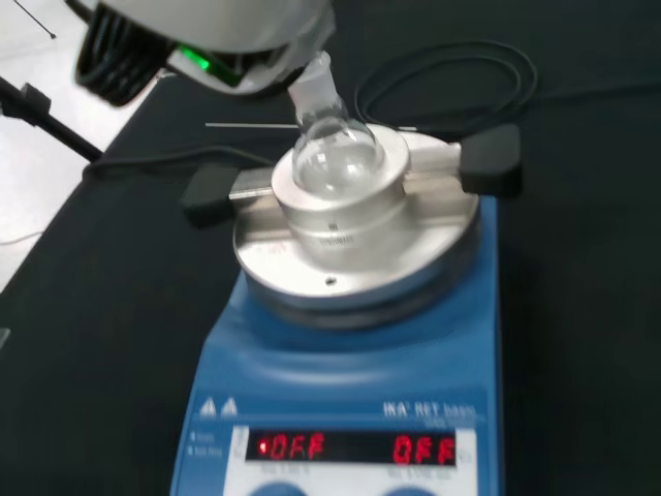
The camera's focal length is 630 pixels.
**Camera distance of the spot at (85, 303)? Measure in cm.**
roughly 51 centimeters

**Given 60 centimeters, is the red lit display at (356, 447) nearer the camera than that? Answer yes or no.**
yes

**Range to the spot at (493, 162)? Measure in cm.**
roughly 31 centimeters

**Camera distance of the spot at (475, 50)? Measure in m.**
roughly 0.65 meters

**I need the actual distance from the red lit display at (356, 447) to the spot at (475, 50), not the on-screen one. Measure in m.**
roughly 0.48 meters

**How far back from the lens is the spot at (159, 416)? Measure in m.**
roughly 0.41 meters

